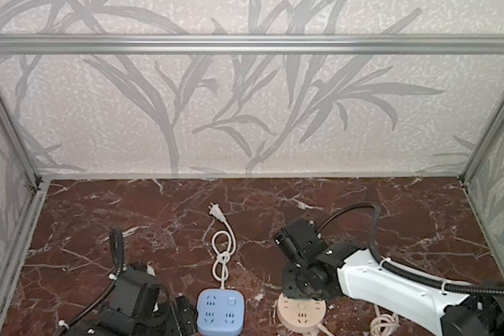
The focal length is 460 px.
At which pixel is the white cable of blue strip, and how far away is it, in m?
(223, 243), 1.102 m
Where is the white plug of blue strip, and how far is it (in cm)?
(215, 210), 114.4 cm
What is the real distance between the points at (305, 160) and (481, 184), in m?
0.485
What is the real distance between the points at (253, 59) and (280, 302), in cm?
53.9
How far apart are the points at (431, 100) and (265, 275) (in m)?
0.587
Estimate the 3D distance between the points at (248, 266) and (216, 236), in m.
0.112
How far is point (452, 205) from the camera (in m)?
1.188
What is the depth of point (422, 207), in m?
1.179
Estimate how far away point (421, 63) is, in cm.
103.8
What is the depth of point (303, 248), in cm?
74.6
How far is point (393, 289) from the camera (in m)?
0.588
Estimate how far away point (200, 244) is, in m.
1.103
